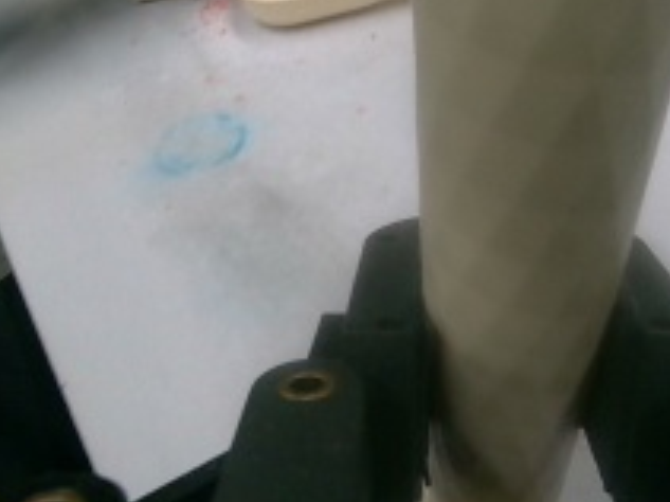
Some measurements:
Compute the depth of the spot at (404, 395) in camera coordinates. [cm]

Around 7.8 cm.

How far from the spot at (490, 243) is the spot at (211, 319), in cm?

Straight line: 24.4 cm.

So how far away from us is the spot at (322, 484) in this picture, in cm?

The depth is 5.9 cm.

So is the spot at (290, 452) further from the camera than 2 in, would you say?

Yes

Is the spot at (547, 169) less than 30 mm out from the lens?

No

